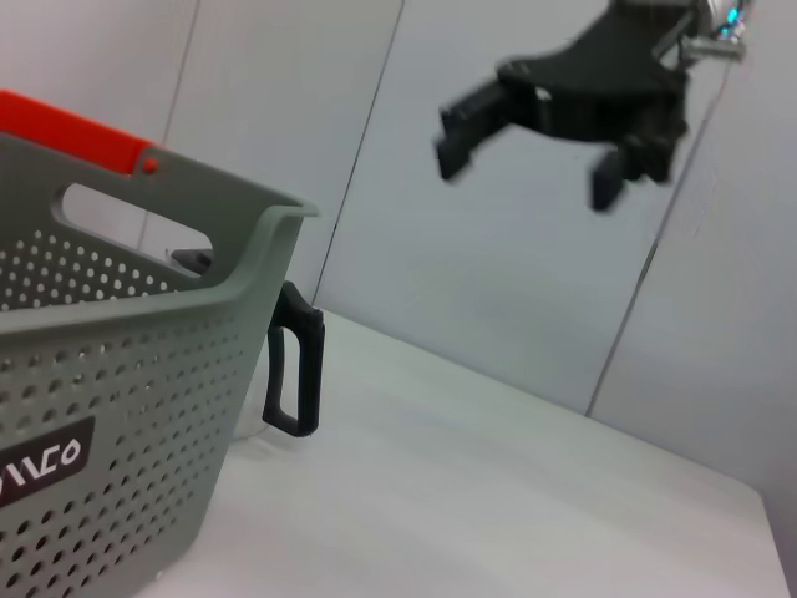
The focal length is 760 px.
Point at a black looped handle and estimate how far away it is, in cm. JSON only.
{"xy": [294, 314], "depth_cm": 51.3}
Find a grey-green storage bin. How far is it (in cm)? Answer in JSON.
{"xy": [128, 351], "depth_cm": 26.9}
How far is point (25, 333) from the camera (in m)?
0.215
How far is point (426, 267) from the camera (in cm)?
94.0
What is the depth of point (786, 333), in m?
0.807
